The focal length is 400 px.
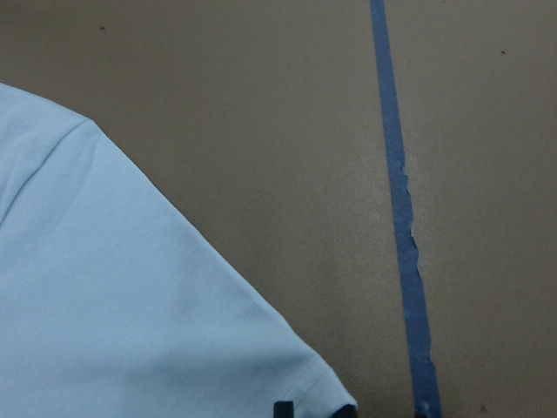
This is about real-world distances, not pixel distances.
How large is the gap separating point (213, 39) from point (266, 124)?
0.319 feet

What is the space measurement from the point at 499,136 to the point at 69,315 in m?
0.25

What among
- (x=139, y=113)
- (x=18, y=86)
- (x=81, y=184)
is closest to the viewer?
(x=81, y=184)

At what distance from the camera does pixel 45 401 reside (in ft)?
0.58

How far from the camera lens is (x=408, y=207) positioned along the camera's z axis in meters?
0.21

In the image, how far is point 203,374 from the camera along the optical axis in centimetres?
17.4

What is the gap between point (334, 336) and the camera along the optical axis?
17.8cm

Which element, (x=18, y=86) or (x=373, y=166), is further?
(x=18, y=86)

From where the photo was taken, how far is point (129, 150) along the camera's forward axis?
0.821 feet

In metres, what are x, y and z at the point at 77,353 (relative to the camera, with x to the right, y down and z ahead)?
(-0.093, 0.068, 0.186)

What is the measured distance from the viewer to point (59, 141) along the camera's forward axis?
0.848ft

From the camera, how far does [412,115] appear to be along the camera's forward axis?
0.791 feet

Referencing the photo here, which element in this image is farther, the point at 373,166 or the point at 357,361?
the point at 373,166

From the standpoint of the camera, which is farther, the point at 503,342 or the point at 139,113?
the point at 139,113

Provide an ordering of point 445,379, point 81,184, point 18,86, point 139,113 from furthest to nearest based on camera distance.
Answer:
point 18,86 > point 139,113 > point 81,184 > point 445,379

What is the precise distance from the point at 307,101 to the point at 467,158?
0.10 m

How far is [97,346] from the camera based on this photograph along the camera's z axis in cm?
18.7

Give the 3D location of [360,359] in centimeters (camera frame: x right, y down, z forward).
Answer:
(3.5, 6.5, 17.2)

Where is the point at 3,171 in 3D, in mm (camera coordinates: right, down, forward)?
(-173, -22, 251)

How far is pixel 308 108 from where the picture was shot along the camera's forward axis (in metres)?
0.25

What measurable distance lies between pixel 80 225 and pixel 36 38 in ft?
0.65

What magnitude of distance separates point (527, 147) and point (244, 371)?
189mm

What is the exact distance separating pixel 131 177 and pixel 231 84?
9.1 cm
